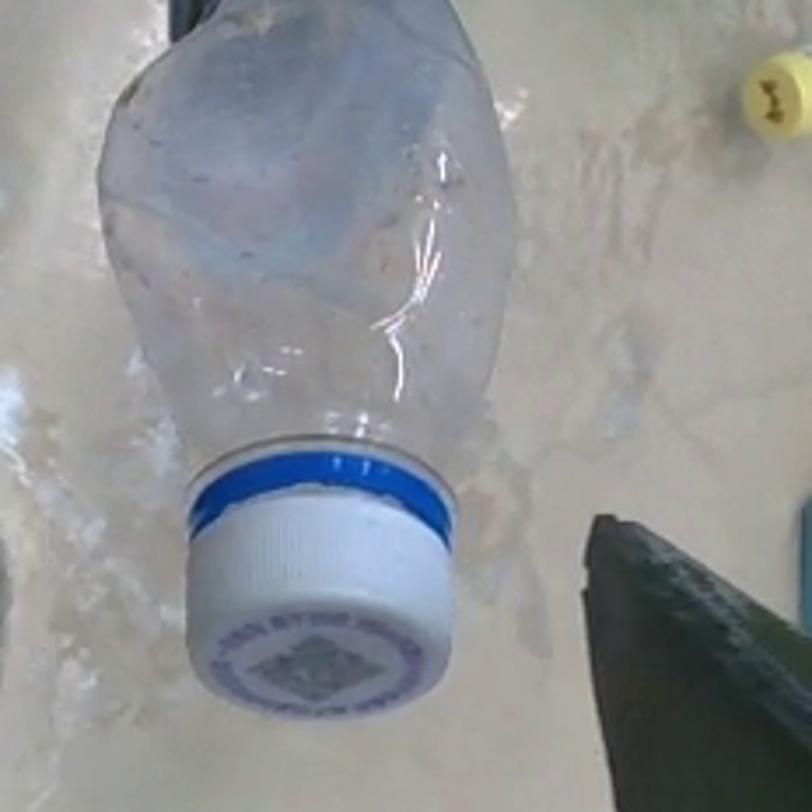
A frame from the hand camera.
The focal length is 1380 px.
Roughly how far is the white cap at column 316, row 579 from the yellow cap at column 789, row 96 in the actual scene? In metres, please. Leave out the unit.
0.388
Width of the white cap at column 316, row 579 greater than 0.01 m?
yep
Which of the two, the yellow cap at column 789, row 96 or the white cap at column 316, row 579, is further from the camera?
yellow cap
